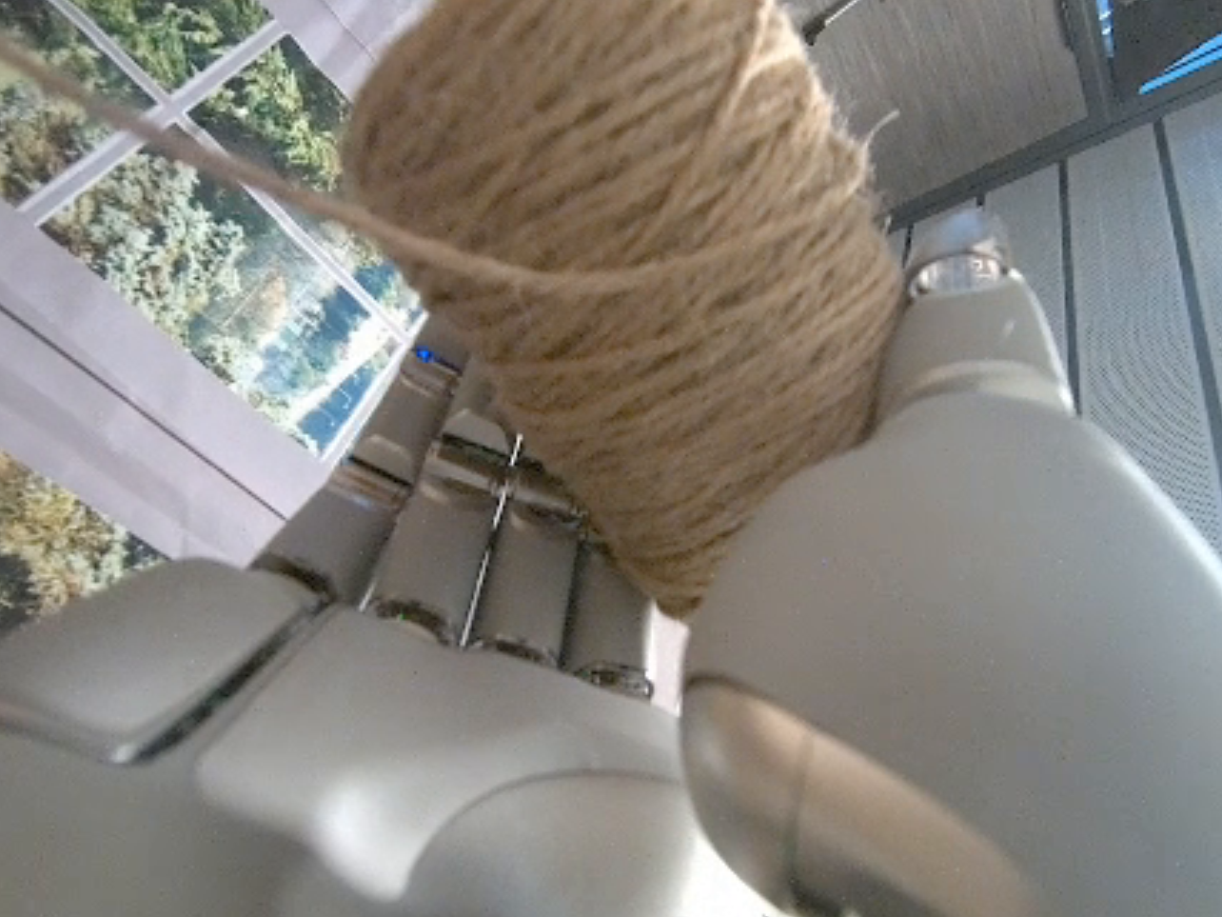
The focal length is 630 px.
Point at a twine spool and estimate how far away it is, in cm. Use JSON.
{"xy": [592, 135], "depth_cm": 6.8}
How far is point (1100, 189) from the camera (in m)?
1.620
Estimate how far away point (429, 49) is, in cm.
6.8
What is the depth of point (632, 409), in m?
0.083
